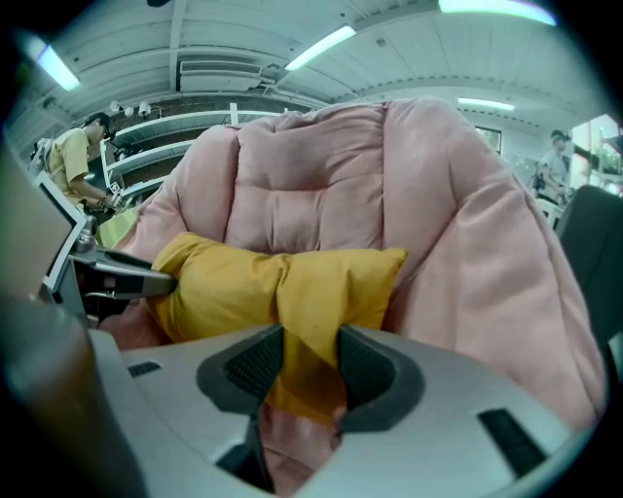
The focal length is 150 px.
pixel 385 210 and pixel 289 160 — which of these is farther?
pixel 289 160

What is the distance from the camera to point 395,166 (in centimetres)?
20.1

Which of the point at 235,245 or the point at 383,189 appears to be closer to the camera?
the point at 383,189

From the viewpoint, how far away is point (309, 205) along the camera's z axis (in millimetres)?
284

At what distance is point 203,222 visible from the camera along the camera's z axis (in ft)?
0.919

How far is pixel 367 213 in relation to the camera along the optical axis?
0.775 ft

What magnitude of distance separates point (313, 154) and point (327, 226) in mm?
147

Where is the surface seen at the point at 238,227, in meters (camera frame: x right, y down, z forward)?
(-0.162, -0.055, 0.302)

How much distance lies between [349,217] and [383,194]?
7.4cm

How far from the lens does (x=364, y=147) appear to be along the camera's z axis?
240 millimetres

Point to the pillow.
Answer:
(234, 281)

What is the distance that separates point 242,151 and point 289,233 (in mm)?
248

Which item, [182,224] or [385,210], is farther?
[182,224]

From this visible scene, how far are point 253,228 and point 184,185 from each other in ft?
0.623

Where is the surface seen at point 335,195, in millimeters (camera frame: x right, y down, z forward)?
(44, -108, 266)

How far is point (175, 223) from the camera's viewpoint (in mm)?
242

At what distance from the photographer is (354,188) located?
0.250m

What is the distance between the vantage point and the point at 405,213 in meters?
0.181
